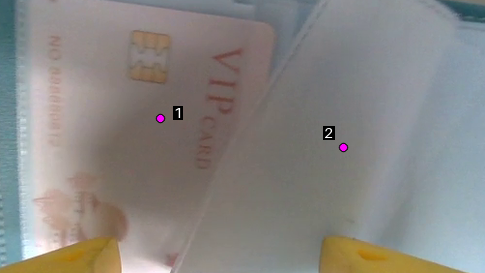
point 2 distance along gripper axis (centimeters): 1.1
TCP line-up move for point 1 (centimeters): 1.4 left, 3.2 up
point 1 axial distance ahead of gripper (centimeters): 1.1
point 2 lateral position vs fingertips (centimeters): 3.0 right
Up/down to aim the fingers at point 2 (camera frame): up
